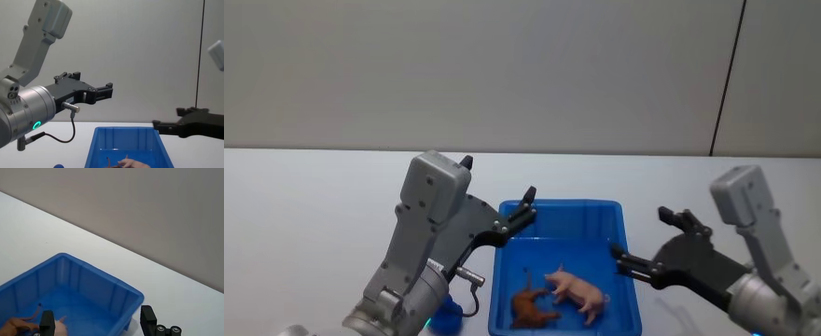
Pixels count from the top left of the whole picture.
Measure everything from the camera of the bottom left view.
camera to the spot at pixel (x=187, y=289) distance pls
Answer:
481 millimetres
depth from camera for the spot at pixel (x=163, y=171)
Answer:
472 millimetres
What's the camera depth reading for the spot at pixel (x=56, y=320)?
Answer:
338 millimetres
